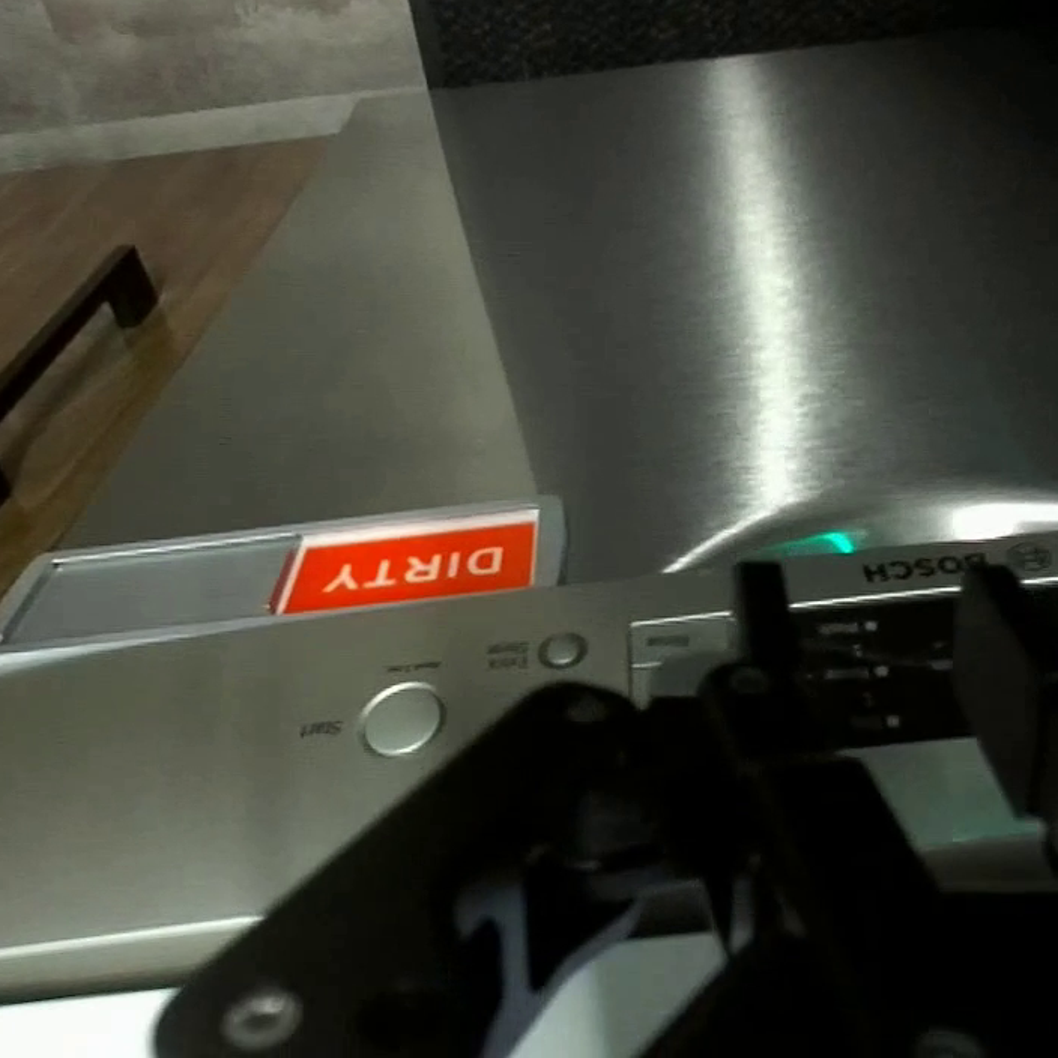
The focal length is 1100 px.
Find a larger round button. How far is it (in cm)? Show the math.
Pixel: (400, 722)
Edges: (361, 733), (442, 706)
Apparent span = sqrt((442 - 361)^2 + (733 - 706)^2) = 85 px
True span: about 2.2 cm
Distance from the camera = focal length * true span / apparent span = 1100 * 2.2 / 85 = 28.5 cm
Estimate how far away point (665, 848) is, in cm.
12.0
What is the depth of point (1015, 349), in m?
0.435
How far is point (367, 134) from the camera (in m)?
0.794
